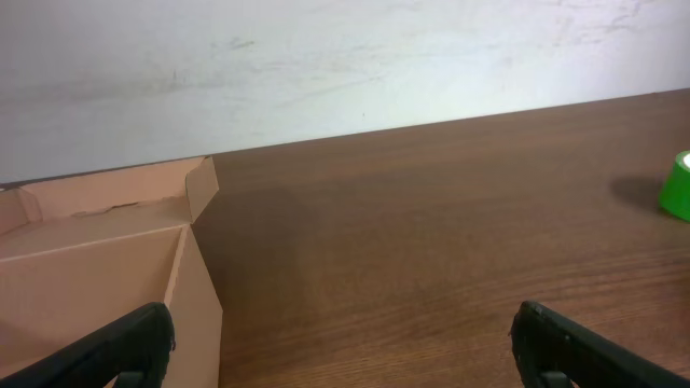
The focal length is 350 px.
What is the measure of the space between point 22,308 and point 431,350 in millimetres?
317

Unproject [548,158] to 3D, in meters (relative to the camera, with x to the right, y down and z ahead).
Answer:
(0.294, -0.053, 0.508)

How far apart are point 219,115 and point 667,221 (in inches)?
24.20

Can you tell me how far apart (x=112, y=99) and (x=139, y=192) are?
0.858 feet

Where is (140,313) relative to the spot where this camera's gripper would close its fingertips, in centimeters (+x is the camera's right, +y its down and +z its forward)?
(-4.9, -0.5, -1.2)

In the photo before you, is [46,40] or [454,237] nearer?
[454,237]

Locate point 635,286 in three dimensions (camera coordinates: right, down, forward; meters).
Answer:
(0.254, 0.080, 0.305)

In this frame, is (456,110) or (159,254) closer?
(159,254)

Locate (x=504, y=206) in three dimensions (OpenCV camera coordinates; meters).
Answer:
(0.188, 0.014, 0.417)

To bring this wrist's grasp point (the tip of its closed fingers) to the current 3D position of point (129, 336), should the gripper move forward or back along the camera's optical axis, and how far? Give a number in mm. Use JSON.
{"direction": "back", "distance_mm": 18}

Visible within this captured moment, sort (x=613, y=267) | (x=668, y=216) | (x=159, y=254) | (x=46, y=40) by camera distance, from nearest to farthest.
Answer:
(x=159, y=254) → (x=613, y=267) → (x=668, y=216) → (x=46, y=40)

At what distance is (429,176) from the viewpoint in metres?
0.49

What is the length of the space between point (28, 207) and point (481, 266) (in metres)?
0.46

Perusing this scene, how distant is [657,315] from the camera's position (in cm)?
27.9

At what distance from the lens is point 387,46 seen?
571 mm

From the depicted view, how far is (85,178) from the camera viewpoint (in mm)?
360

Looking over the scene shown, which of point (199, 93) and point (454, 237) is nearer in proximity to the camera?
point (454, 237)

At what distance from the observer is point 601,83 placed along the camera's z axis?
0.67 m

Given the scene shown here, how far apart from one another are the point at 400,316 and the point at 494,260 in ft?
0.39

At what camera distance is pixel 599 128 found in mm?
578

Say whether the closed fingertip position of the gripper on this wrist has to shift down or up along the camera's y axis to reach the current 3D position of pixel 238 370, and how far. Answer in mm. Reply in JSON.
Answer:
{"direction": "down", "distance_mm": 100}

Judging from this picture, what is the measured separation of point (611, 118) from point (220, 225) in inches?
26.48

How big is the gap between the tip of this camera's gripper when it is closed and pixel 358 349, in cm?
19.9

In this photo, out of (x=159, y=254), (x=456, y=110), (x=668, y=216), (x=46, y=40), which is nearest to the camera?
(x=159, y=254)

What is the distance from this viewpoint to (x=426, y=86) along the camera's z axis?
2.024 ft

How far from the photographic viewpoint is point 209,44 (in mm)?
522

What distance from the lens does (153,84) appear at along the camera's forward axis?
53.6 centimetres
